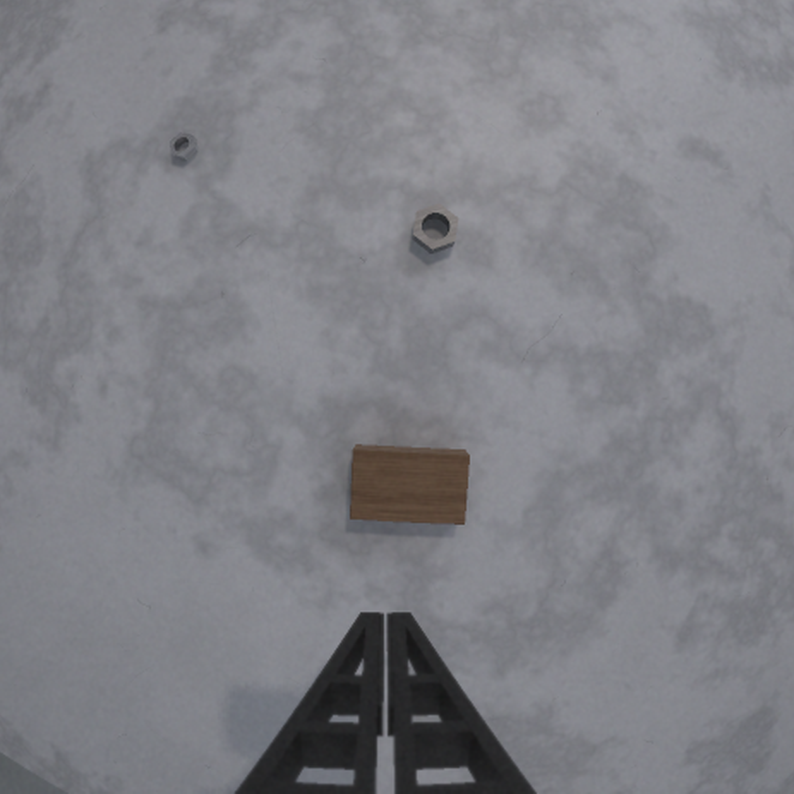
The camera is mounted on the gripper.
viewer distance to the nut at <434, 215> (millimetres)	238
wrist cam up-down from the gripper's centerline to the nut at <179, 143> (millimetres)	173 up
alignment offset from the tool axis to the block at <409, 484> (millimetres)	10 right, then 7 up
end effector centering move for the spot at pixel <60, 331> (millimetres)	173 left, then 77 up
the spot at pixel <367, 276> distance (gripper tips) (millimetres)	169
the spot at pixel <654, 307> separation from fingertips (millimetres)	207
Up/down (gripper camera) from the tool axis to the nut at <434, 215>	up
